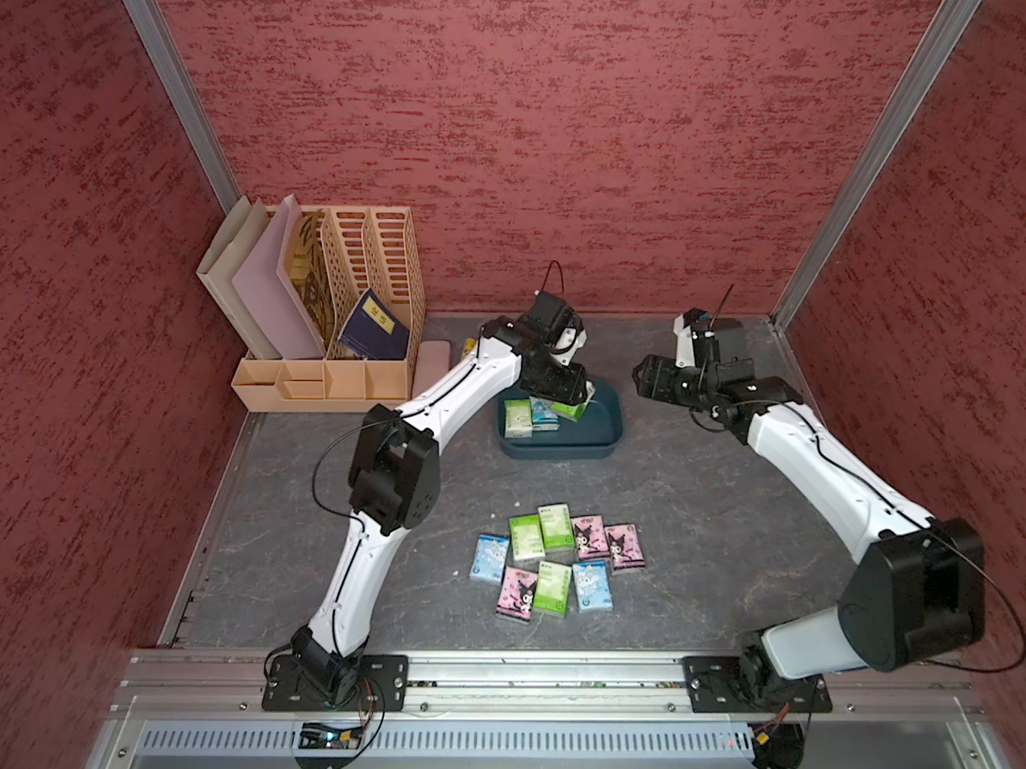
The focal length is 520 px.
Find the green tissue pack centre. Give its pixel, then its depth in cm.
(556, 521), 88.4 cm
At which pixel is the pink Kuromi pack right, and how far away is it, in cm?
(624, 542), 86.8 cm
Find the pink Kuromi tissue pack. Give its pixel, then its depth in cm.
(591, 542), 86.7 cm
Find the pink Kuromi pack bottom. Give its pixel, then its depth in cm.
(518, 588), 81.9 cm
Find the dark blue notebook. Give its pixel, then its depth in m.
(375, 328), 1.068 m
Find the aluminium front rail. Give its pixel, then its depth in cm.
(460, 707), 74.6 cm
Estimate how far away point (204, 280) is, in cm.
88.0
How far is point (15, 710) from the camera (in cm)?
59.3
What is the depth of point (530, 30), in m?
0.80
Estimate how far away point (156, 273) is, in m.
0.82
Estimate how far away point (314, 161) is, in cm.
97.4
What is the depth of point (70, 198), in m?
0.66
